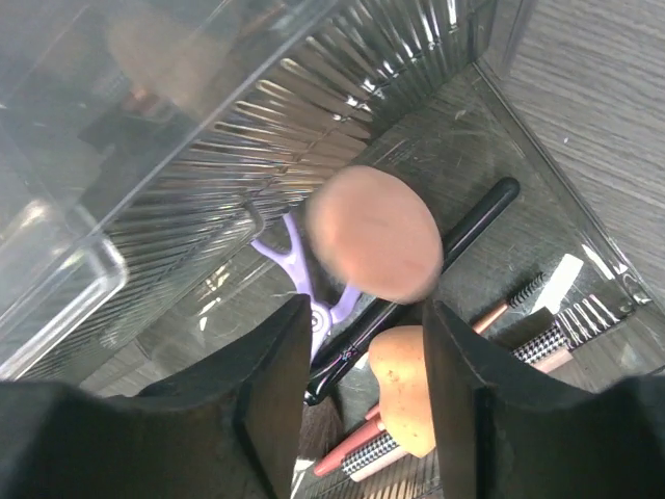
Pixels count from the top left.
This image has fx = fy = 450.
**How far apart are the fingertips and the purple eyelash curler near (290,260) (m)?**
0.081

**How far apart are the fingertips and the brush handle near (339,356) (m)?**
0.084

